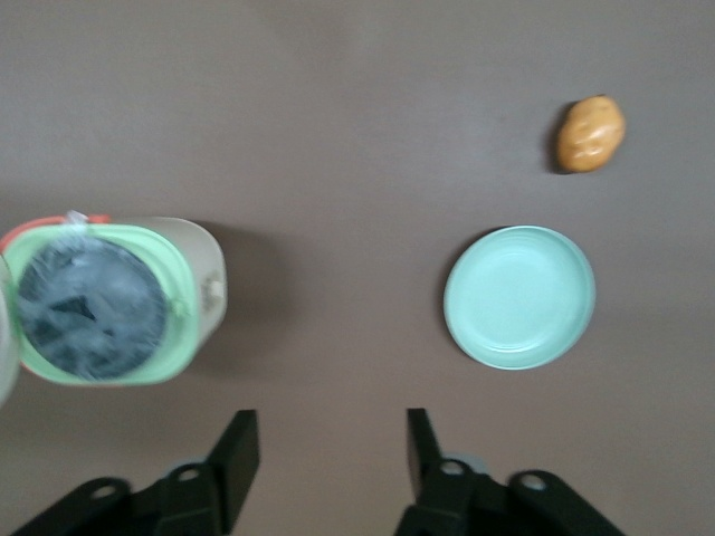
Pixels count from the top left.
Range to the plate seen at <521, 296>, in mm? I'd say 587 millimeters.
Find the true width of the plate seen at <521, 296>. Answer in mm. Something like 207 millimeters.
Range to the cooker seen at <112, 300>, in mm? Close to 395 millimeters.
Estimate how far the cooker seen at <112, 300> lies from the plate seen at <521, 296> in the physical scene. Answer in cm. Approximately 48.8 centimeters.
